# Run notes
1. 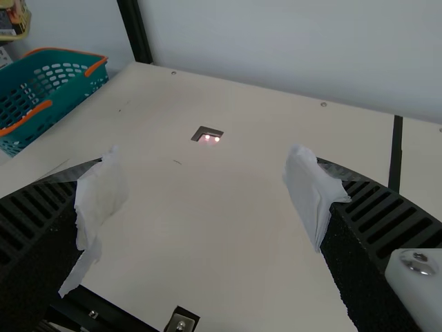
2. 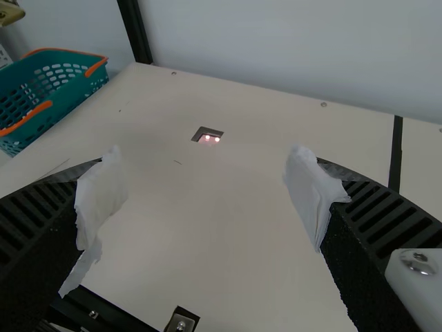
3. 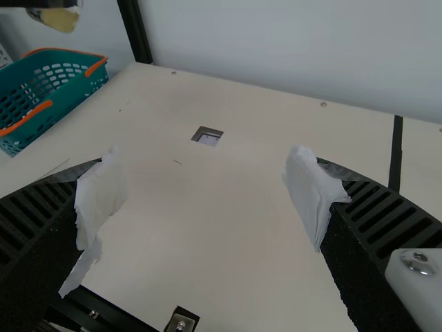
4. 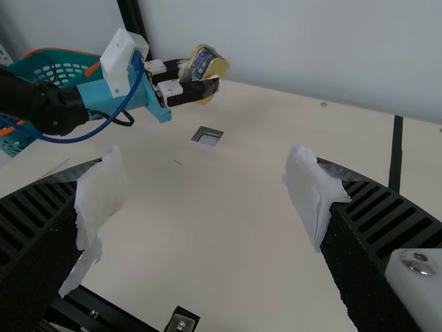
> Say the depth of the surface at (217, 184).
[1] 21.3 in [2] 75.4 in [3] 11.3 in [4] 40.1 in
[1] 21.3 in
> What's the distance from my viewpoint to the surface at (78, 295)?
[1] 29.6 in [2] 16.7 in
[2] 16.7 in
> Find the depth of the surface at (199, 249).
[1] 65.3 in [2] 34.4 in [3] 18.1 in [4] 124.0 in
[3] 18.1 in
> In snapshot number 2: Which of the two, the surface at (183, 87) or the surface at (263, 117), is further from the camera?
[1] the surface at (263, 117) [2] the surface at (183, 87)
[2] the surface at (183, 87)
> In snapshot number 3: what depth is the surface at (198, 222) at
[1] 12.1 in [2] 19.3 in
[2] 19.3 in
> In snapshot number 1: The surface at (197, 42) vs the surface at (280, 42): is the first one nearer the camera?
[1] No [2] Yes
[1] No
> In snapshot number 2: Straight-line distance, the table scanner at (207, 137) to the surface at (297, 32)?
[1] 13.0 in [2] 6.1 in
[1] 13.0 in
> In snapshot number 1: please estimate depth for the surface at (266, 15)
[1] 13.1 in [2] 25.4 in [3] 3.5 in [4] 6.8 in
[2] 25.4 in
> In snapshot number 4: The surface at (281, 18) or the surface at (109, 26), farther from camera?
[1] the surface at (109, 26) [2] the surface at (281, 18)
[1] the surface at (109, 26)
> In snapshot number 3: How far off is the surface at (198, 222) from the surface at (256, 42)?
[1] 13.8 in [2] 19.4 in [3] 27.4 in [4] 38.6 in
[2] 19.4 in
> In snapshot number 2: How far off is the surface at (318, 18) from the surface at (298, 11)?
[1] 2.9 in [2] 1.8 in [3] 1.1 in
[2] 1.8 in
